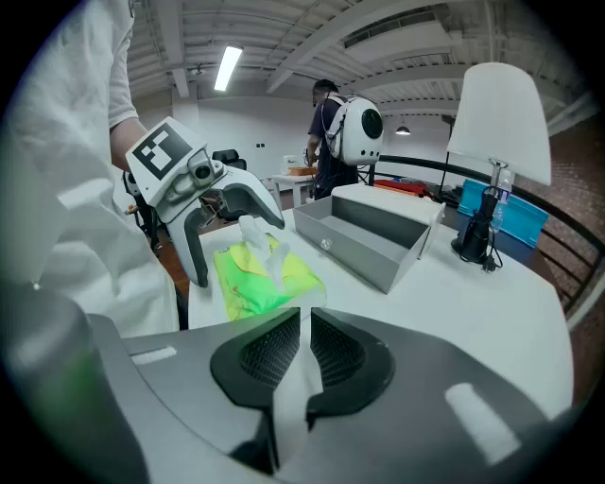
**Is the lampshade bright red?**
No, it's white.

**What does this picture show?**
A fisheye view from a gripper over a white table with a bright green and yellow tissue pack, an open grey drawer-like box and a lamp, with another gripper device at the left and a person wearing a white backpack behind.

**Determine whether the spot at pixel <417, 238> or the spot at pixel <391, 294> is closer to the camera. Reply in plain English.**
The spot at pixel <391, 294> is closer to the camera.

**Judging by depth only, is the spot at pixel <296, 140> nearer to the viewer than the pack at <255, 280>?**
No.

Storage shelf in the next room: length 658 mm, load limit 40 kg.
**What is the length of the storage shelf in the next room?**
658 mm

